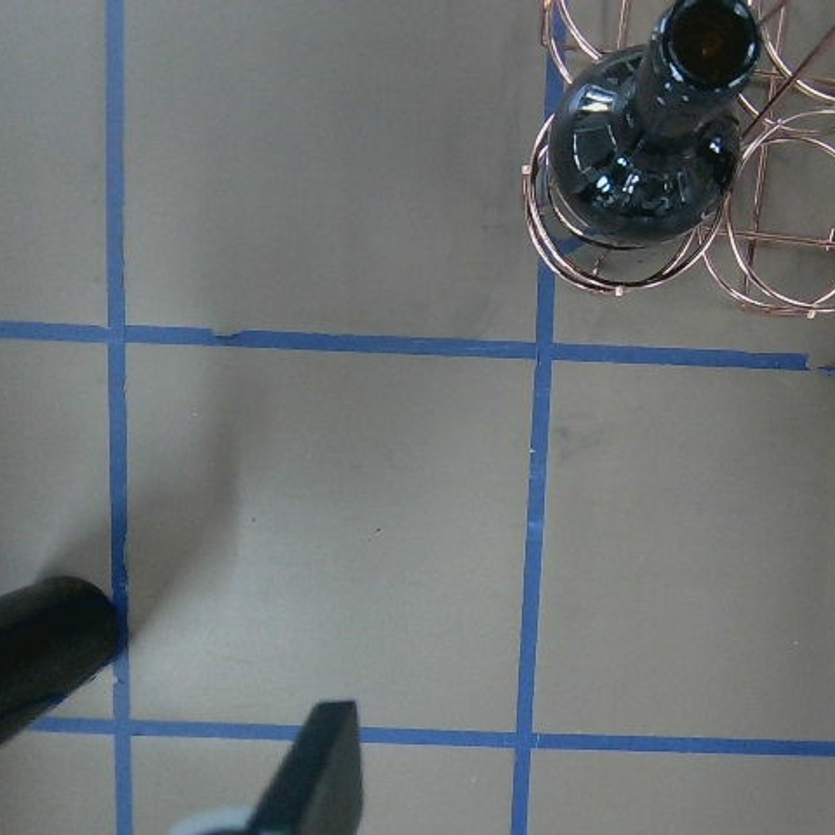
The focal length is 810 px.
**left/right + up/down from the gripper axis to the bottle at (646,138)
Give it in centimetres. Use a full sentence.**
The sideways and vertical offset from the gripper's axis to the bottle at (646,138) is 2.2 cm to the right and 13.5 cm up.

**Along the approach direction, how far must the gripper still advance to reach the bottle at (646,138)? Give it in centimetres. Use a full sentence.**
To be level with the bottle at (646,138), the gripper must still advance 11.5 cm.

